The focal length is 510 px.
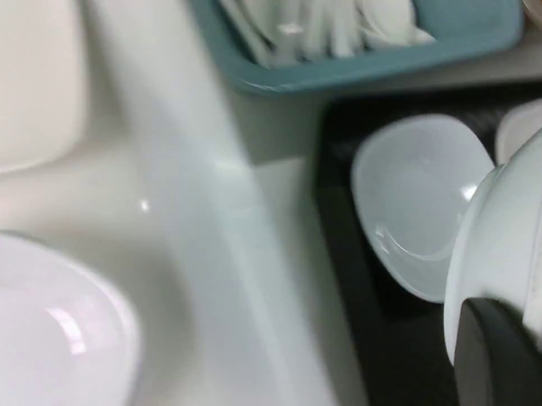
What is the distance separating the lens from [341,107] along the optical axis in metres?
0.396

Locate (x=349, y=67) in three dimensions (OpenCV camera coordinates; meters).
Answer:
(0.045, -0.078, 0.293)

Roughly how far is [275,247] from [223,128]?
93 millimetres

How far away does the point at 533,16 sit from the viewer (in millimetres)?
344

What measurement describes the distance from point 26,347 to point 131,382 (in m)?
0.062

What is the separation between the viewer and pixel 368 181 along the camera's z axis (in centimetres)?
38.2

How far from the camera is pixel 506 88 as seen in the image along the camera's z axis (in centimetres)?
43.7

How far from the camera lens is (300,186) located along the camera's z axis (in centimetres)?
37.6

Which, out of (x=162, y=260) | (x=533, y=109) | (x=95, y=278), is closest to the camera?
(x=95, y=278)

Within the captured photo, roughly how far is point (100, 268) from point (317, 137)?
178 mm

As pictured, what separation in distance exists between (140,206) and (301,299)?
12.8 cm

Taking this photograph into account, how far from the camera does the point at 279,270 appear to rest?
362 millimetres

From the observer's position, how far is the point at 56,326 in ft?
0.946

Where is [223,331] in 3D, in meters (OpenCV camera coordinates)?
(-0.032, 0.086, 0.342)

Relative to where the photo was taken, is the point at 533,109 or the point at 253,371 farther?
the point at 533,109

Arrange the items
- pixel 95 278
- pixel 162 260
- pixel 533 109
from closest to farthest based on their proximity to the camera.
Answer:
1. pixel 95 278
2. pixel 162 260
3. pixel 533 109

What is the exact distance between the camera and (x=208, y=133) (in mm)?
365

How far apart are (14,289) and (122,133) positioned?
120mm

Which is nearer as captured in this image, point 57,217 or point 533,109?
point 57,217

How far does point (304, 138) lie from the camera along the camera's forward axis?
0.383 meters

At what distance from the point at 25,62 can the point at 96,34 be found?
5.7 cm

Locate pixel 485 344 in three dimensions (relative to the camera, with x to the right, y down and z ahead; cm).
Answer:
(4.0, 2.7, 9.4)
